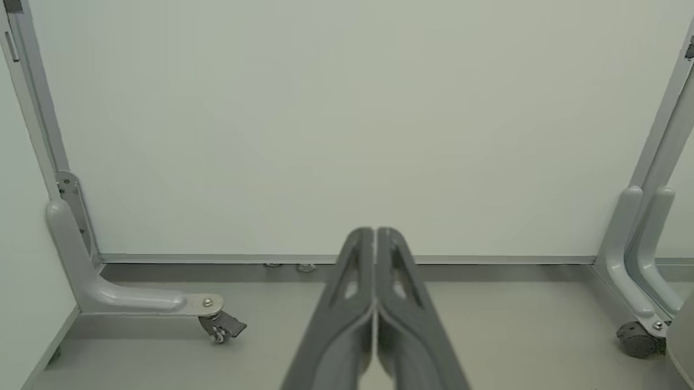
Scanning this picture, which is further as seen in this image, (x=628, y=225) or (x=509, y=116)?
(x=628, y=225)

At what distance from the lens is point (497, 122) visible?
2.352ft

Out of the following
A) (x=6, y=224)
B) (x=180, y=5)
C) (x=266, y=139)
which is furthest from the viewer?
(x=266, y=139)

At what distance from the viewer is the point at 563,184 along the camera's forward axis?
77.8cm

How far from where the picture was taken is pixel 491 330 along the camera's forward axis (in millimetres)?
772

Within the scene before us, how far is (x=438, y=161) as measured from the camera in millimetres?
741

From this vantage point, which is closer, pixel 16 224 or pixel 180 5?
pixel 16 224

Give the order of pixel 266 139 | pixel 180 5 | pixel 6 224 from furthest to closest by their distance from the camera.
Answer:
1. pixel 266 139
2. pixel 180 5
3. pixel 6 224

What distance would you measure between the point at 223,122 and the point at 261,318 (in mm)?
339

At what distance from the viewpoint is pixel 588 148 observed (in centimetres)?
74.9

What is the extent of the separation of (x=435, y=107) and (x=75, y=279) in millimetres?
590

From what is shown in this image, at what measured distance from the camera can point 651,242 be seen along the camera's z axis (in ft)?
2.710

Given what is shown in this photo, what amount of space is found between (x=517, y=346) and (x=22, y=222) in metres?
0.748

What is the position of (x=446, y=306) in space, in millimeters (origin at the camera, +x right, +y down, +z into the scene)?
(188, 209, 820)

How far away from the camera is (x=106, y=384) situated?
0.647 meters

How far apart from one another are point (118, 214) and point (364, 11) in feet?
1.673

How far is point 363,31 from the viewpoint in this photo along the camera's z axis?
2.094 feet

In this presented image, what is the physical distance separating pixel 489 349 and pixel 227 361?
1.414ft

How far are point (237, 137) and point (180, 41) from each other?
154 millimetres

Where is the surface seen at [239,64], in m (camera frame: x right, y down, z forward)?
(-0.151, -0.185, 0.648)

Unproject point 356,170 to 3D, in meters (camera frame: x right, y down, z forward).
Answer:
(0.017, -0.040, 0.739)

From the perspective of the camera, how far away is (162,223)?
763mm

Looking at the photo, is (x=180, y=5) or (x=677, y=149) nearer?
(x=180, y=5)
